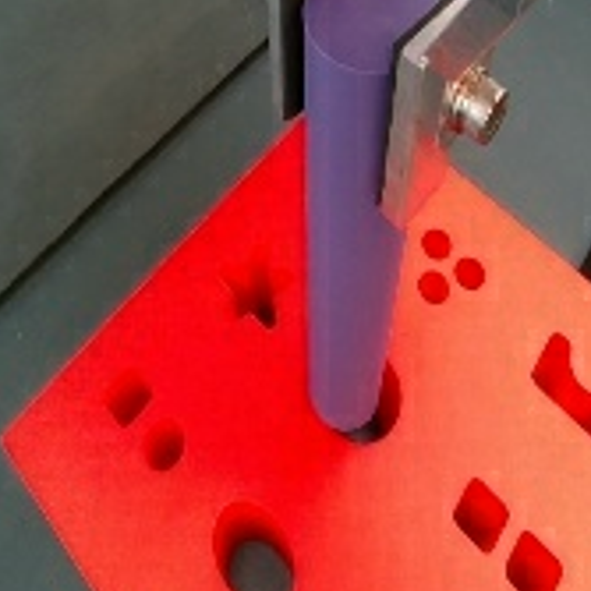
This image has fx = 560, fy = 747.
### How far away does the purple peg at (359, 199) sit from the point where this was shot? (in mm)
145

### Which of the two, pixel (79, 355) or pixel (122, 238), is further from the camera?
pixel (122, 238)

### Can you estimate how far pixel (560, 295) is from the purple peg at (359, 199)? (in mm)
167

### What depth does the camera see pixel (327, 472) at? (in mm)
235

